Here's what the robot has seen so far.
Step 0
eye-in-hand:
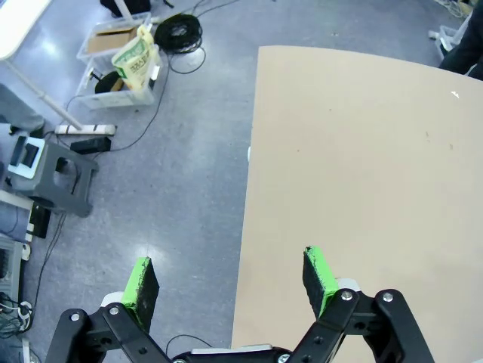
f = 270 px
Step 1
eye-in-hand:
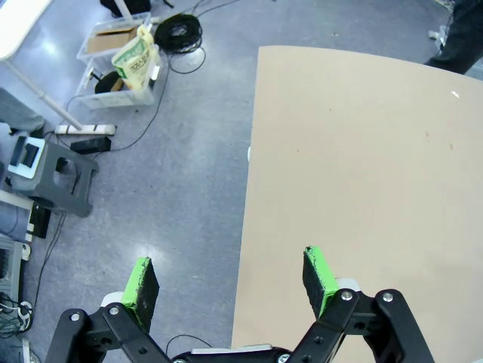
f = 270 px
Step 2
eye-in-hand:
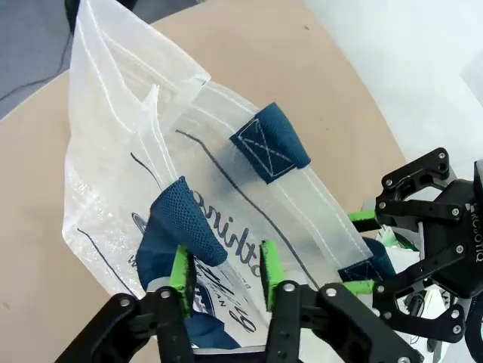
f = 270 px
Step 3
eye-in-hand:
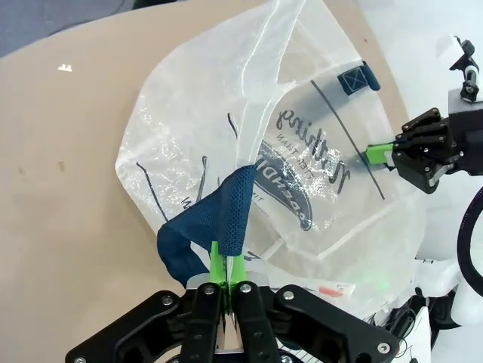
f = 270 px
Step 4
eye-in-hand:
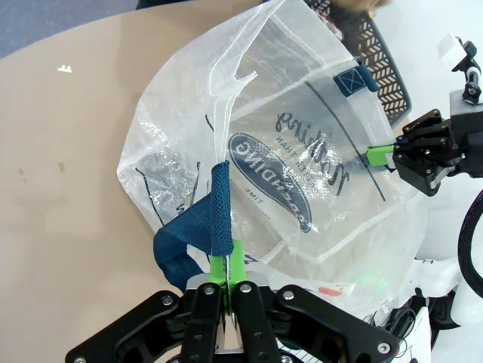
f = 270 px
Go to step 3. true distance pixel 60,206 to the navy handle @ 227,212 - 0.3 m
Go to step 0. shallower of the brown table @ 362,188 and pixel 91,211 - the brown table @ 362,188
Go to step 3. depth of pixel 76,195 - 0.3 m
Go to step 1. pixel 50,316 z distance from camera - 1.5 m
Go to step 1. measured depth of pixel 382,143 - 0.4 m
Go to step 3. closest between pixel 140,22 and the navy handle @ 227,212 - the navy handle @ 227,212
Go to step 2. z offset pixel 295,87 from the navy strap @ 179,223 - 0.4 m
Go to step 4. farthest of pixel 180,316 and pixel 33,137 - pixel 33,137
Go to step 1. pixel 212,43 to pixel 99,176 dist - 1.2 m
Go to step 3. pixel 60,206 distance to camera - 0.3 m
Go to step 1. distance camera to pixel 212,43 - 1.8 m
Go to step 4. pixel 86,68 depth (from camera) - 0.3 m
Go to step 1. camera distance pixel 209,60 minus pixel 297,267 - 1.4 m
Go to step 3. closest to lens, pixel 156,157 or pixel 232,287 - pixel 232,287
